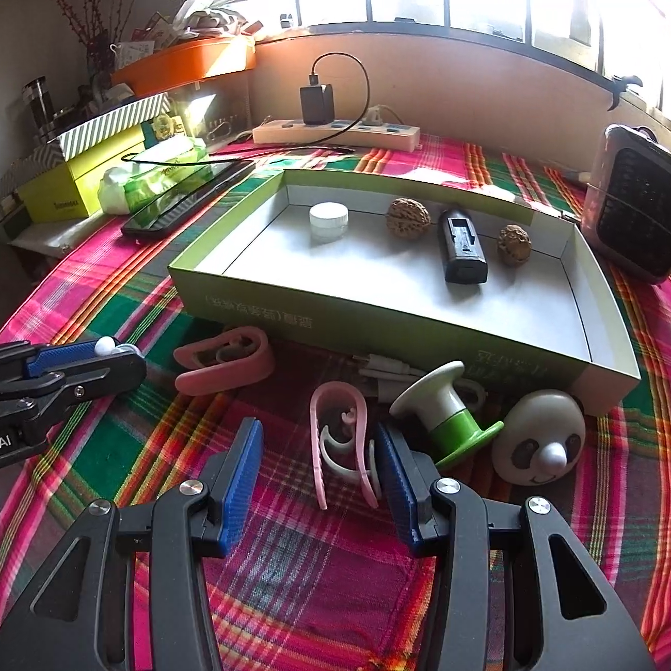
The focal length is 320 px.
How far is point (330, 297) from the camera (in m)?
0.124
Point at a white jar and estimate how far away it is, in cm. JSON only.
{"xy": [329, 220], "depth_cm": 20.2}
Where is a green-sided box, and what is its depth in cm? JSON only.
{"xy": [370, 314], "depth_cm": 12.3}
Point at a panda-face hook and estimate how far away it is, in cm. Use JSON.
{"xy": [543, 438], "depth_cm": 9.3}
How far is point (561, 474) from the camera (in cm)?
9.2
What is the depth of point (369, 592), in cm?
8.7
